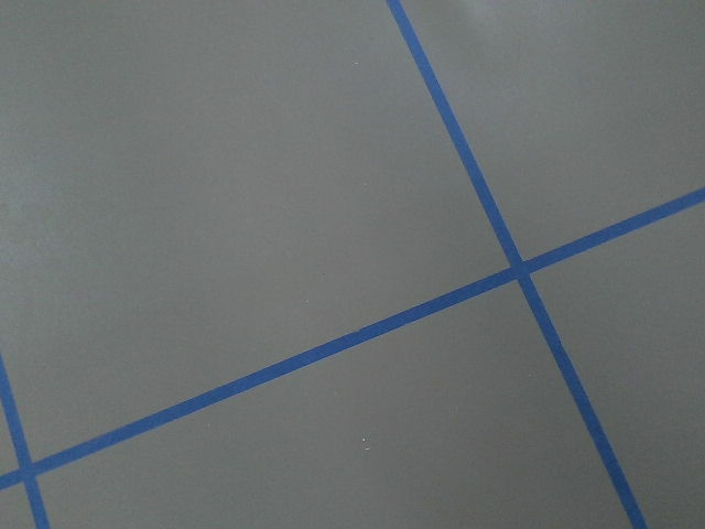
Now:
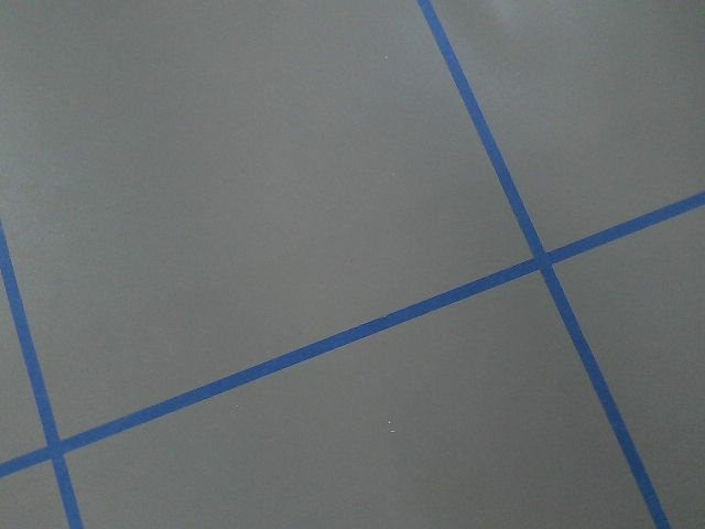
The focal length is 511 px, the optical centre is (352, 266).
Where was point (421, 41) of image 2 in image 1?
[392, 45]
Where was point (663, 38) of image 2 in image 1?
[643, 35]
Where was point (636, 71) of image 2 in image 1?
[614, 70]
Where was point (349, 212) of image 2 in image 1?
[321, 223]
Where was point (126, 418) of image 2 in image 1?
[97, 438]
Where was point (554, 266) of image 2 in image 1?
[532, 275]
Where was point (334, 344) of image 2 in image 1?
[307, 360]
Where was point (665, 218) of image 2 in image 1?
[646, 223]
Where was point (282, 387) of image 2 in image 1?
[255, 405]
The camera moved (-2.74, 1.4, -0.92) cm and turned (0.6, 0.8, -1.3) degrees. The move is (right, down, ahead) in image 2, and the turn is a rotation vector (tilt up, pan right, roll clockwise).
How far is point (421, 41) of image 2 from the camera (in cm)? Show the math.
Same point in image 1: (392, 45)
Lens distortion: small
With the camera's turn undone = (392, 45) rotated by (-0.6, -0.8, 1.3) degrees = (390, 52)
Parallax in x = 390 − 421 = -31 px
Pixels from centre = 390 − 352 = 38 px
Depth = (focal length × move right − pixels from centre × move ahead) / parallax = (511 × (-2.74) − 38 × (-0.92)) / (-31) = (-1400.14 − (-34.96)) / (-31) = -1365.18 / (-31) = 44.0 cm
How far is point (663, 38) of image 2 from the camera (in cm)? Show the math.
Same point in image 1: (643, 35)
Lens distortion: small
With the camera's turn undone = (643, 35) rotated by (-0.6, -0.8, 1.3) degrees = (637, 50)
Parallax in x = 637 − 663 = -26 px
Pixels from centre = 637 − 352 = 285 px
Depth = (focal length × move right − pixels from centre × move ahead) / parallax = (511 × (-2.74) − 285 × (-0.92)) / (-26) = (-1400.14 − (-262.2)) / (-26) = -1137.94 / (-26) = 43.8 cm
